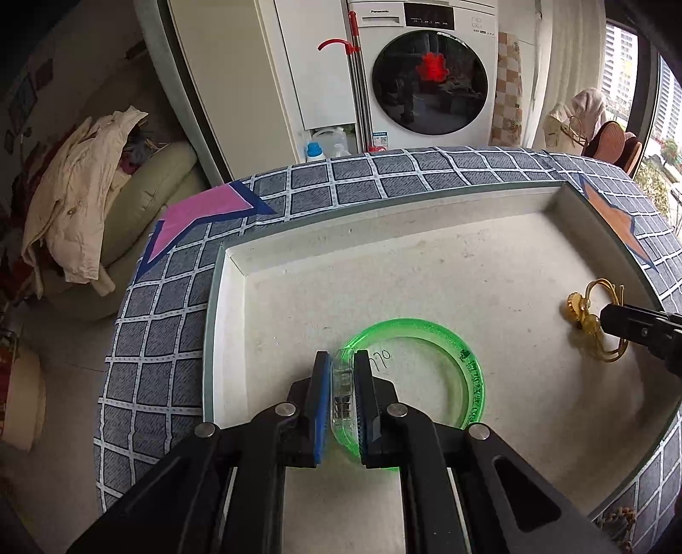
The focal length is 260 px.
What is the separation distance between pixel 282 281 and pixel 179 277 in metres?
0.110

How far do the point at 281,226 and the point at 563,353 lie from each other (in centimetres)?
19.6

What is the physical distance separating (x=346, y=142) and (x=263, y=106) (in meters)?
0.477

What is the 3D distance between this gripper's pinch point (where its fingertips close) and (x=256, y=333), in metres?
0.060

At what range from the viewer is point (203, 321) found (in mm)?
169

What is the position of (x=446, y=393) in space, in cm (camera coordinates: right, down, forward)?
(5.1, 5.1, 11.7)

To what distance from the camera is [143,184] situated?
536mm

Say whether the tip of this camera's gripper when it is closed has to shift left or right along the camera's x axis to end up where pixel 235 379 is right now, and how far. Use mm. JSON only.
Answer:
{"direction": "left", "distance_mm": 59}

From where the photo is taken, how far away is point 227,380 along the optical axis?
12.1 centimetres

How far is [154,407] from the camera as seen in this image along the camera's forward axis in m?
0.136

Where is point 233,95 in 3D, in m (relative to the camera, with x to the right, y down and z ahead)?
(-0.337, -0.600, 0.587)

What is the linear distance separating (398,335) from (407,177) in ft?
0.540

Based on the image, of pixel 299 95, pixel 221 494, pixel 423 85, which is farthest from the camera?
pixel 299 95

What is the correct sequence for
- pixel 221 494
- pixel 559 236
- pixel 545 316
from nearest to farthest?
pixel 221 494 → pixel 545 316 → pixel 559 236

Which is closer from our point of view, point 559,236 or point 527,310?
point 527,310

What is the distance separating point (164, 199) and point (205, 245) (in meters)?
0.567

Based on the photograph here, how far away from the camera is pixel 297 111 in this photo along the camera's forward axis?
2.904ft

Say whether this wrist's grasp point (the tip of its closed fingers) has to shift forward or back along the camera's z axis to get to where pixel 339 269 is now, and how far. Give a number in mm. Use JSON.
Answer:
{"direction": "forward", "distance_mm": 42}

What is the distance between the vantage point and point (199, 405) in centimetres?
13.3

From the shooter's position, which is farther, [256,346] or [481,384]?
[256,346]

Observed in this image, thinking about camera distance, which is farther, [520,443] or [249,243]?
[249,243]

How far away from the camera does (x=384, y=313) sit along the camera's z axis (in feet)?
0.493

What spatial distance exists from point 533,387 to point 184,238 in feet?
1.034

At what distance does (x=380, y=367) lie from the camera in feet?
0.429

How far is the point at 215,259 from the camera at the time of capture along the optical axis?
204mm

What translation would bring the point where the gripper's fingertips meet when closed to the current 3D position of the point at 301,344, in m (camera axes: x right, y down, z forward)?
(-0.024, -0.004, 0.016)

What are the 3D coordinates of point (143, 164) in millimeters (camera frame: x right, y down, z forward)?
(-662, -418, 601)
